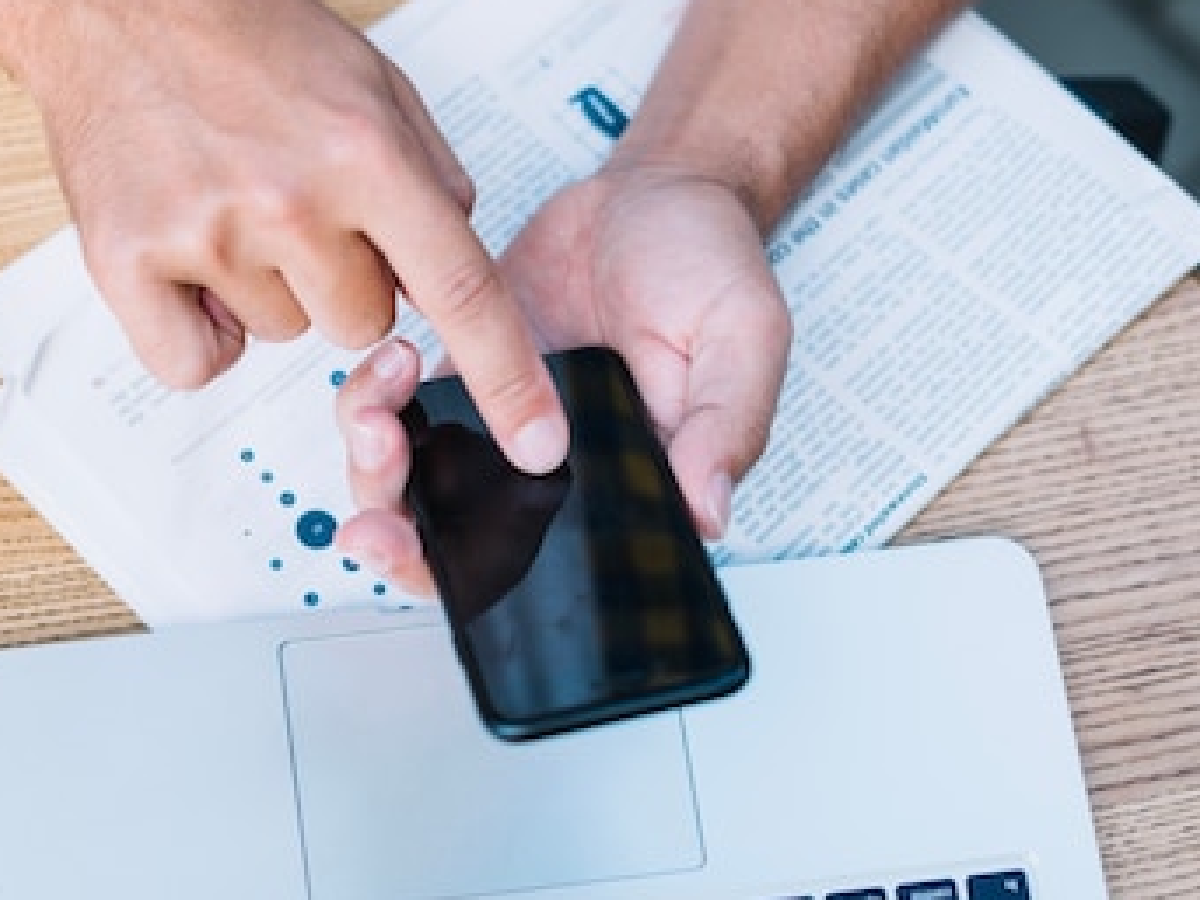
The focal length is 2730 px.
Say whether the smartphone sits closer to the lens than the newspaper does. Yes.
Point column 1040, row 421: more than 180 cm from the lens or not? No.
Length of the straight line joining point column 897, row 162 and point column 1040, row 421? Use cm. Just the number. 9.0
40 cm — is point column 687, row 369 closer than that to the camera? No.
